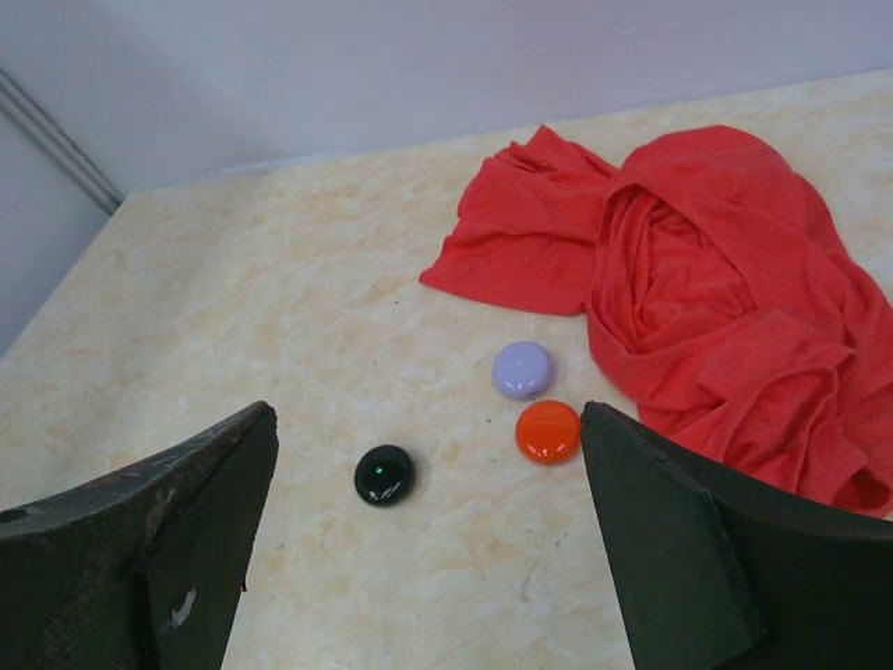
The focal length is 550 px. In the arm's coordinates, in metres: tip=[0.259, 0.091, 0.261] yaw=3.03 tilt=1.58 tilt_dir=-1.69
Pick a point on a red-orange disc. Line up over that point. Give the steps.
Red-orange disc: at (547, 429)
Spot straight below the gripper: (565, 628)
Error right in the picture ≈ 0.008 m, ignoring height (the point only appears left of the landing spot because of the viewpoint)
Error up in the picture ≈ 0.125 m
Picture right, in the arm's axes = (cos(yaw), sin(yaw)) = (cos(3.03), sin(3.03)) = (-0.994, 0.111)
Picture up, in the arm's axes = (-sin(yaw), cos(yaw)) = (-0.111, -0.994)
Move = error right * picture right + error up * picture up = 0.008 * (-0.994, 0.111) + 0.125 * (-0.111, -0.994) = (-0.022, -0.123) m
New position = tip + move = (0.259, 0.091) + (-0.022, -0.123) = (0.237, -0.032) m
Distance to move = sqrt((-0.022)^2 + (-0.123)^2) = 0.125 m
Already lined up (within 0.02 m)? 0.125 >= 0.02, so no
